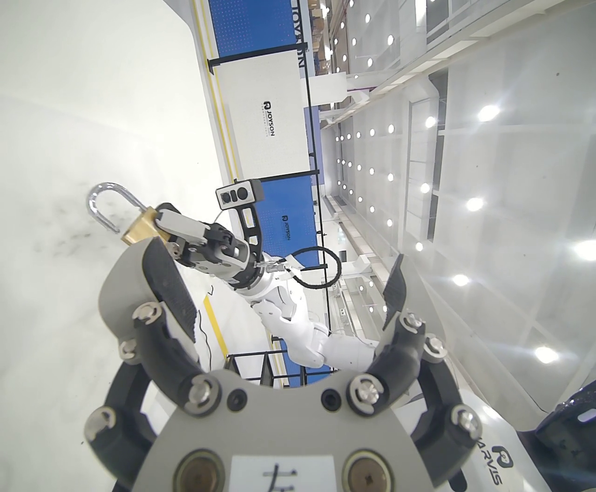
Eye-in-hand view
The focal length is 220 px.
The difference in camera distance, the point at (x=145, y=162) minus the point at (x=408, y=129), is -4.8 m.
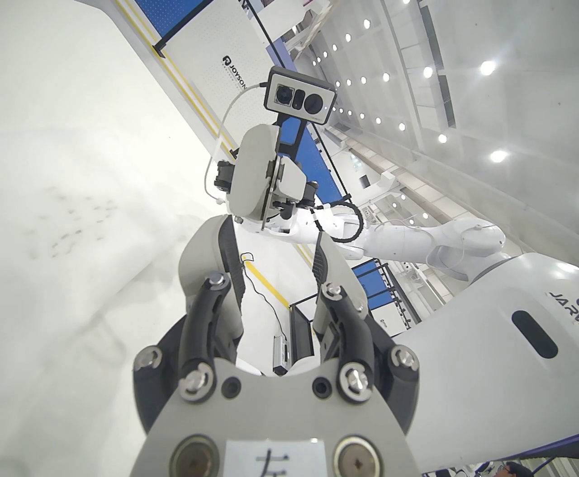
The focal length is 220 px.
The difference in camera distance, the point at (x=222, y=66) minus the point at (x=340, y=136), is -4.3 m.
